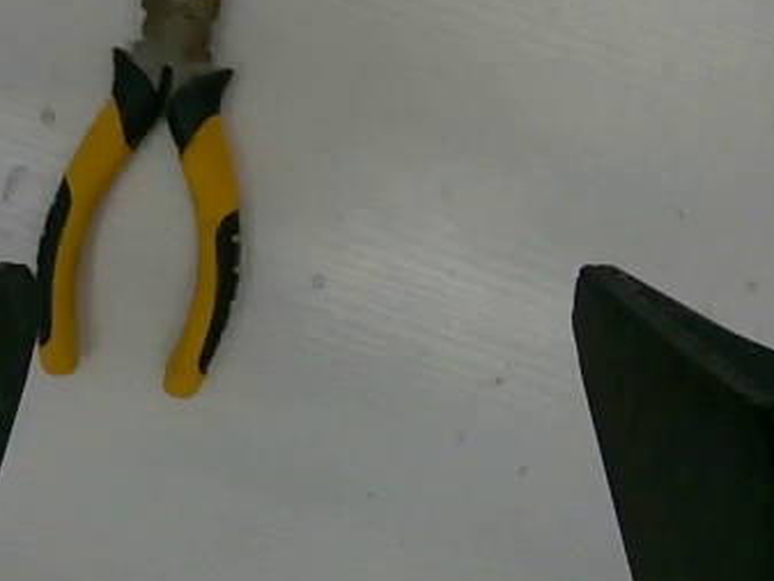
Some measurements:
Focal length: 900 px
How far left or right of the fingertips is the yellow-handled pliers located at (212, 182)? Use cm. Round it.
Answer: 3 cm to the left
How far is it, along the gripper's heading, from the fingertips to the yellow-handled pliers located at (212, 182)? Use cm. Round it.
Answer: 8 cm
